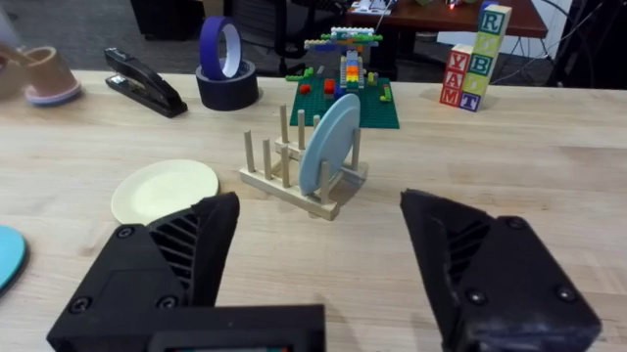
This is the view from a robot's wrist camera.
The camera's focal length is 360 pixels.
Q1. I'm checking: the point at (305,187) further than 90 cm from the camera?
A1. no

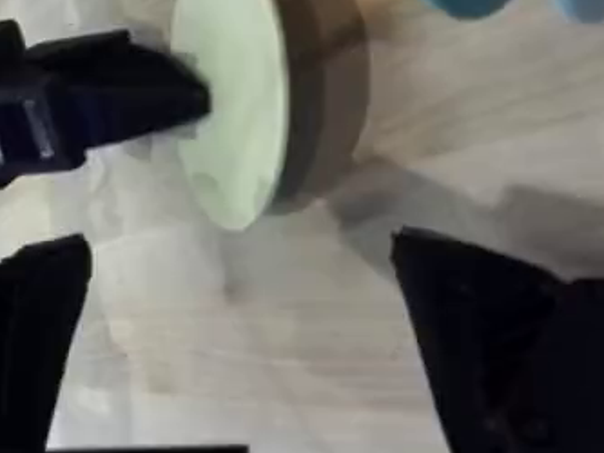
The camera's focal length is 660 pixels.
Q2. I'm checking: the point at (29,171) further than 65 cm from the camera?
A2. no

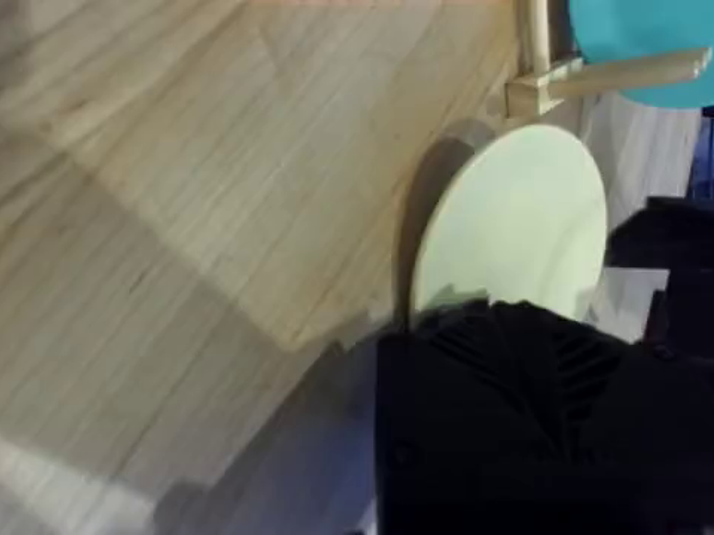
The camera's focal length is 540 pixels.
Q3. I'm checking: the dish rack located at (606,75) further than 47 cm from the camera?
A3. no

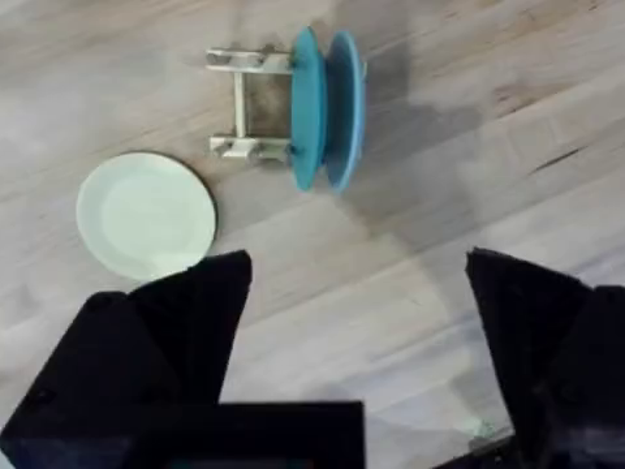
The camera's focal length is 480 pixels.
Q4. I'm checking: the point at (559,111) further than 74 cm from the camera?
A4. no

